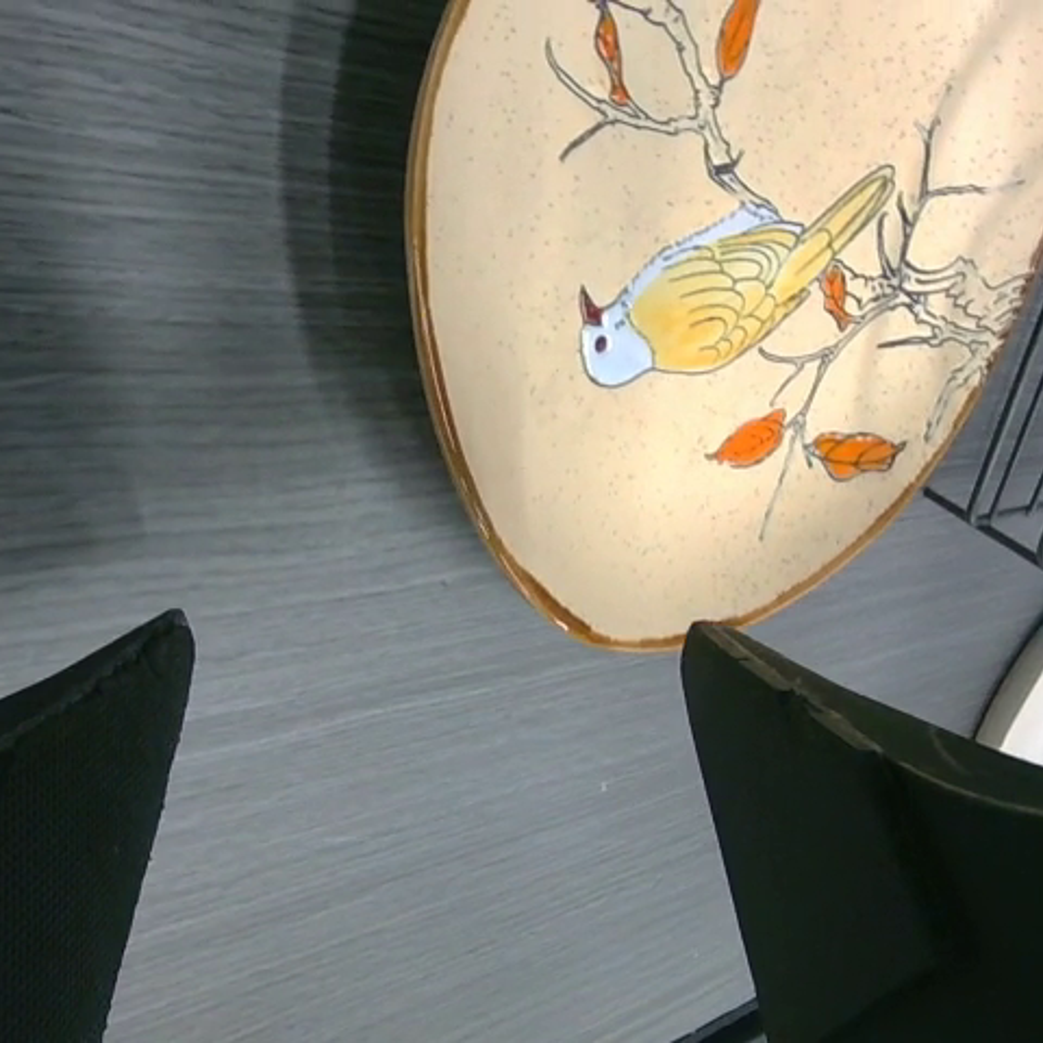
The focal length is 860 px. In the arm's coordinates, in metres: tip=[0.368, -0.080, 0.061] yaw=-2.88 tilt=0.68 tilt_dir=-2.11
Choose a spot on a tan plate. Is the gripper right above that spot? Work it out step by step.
Tan plate: at (724, 244)
Where the gripper would land: (335, 532)
Error right in the picture ~ 0.095 m
Error up in the picture ~ 0.057 m
Picture right, in the arm's axes = (cos(yaw), sin(yaw)) = (cos(-2.88), sin(-2.88)) = (-0.966, -0.259)
Picture up, in the arm's axes = (-sin(yaw), cos(yaw)) = (0.259, -0.966)
Move = error right * picture right + error up * picture up = 0.095 * (-0.966, -0.259) + 0.057 * (0.259, -0.966) = (-0.077, -0.080) m
Goal = tip + move = (0.368, -0.080) + (-0.077, -0.080) = (0.291, -0.160) m
Length of the move = sqrt((-0.077)**2 + (-0.080)**2) = 0.111 m
Lined up (within 0.02 m)? 0.111 >= 0.02, so no
